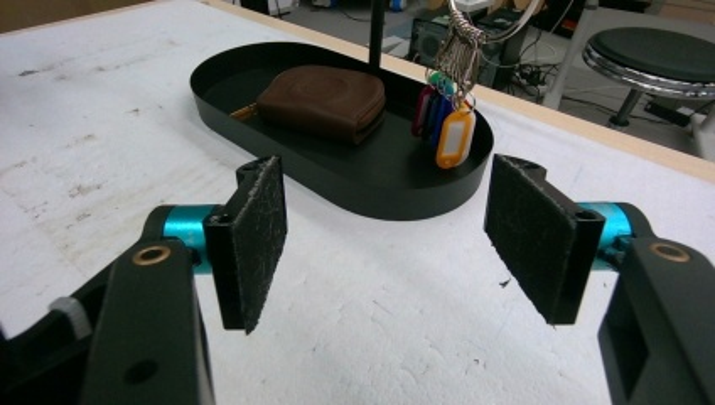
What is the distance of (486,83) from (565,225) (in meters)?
1.717

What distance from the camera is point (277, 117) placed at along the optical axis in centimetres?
32.4

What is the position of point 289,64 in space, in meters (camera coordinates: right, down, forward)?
(-0.077, -0.159, 0.419)

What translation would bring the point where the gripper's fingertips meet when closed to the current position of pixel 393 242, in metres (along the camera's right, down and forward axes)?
(0.015, 0.017, 0.129)

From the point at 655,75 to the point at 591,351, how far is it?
84.5 cm

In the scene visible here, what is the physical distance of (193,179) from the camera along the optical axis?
0.924 ft

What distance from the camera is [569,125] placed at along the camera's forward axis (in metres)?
0.377

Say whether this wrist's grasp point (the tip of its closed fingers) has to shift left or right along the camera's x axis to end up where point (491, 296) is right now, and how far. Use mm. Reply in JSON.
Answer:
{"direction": "right", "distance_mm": 70}

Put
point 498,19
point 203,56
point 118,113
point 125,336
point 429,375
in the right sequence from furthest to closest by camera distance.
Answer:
point 498,19
point 203,56
point 118,113
point 429,375
point 125,336

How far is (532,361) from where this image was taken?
186 mm

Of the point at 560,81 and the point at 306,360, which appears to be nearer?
the point at 306,360

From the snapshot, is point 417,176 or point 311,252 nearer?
point 311,252

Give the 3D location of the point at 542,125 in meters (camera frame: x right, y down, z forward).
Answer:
(0.181, -0.076, 0.356)

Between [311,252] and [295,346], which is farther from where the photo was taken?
[311,252]

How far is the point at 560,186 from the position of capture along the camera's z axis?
0.942 feet

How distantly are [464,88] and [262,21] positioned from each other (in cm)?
45.5

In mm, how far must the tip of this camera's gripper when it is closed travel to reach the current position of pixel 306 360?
106

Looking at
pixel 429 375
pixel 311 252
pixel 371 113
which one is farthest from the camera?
pixel 371 113

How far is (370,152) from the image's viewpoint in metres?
0.312

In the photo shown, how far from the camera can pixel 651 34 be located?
901 millimetres

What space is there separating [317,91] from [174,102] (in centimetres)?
15.3

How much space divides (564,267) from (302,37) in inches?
20.31

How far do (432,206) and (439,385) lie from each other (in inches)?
4.44

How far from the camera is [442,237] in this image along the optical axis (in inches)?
9.68

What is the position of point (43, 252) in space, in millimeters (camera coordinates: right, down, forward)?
(-196, 31, 227)

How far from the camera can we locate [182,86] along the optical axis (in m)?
0.391

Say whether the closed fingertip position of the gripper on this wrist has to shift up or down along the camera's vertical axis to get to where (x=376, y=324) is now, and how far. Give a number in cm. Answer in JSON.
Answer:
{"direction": "down", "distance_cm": 5.8}
